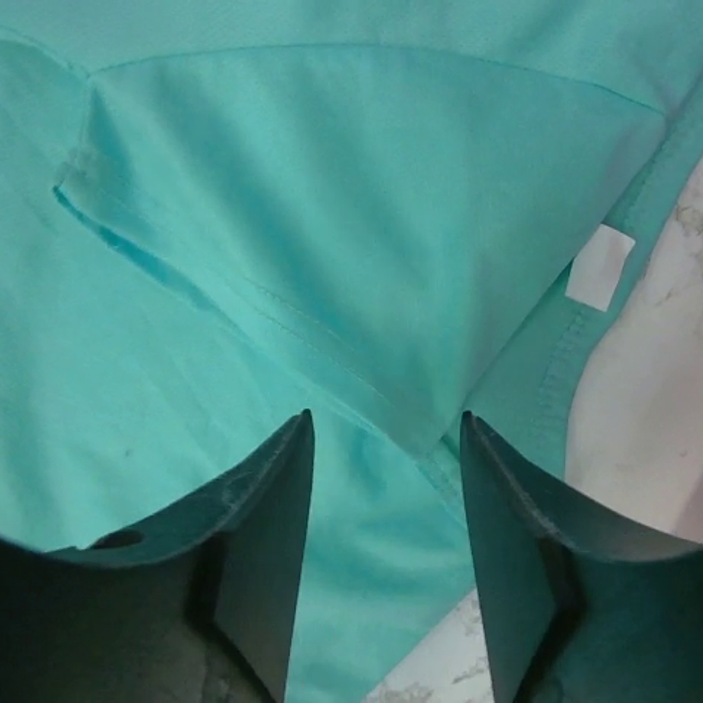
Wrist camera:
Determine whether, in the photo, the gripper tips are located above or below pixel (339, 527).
In the photo, the gripper tips are above pixel (339, 527).
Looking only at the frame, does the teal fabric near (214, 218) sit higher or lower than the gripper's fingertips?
The teal fabric near (214, 218) is higher in the frame.
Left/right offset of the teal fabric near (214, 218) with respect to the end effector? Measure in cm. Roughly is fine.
I'd say 6 cm to the left.
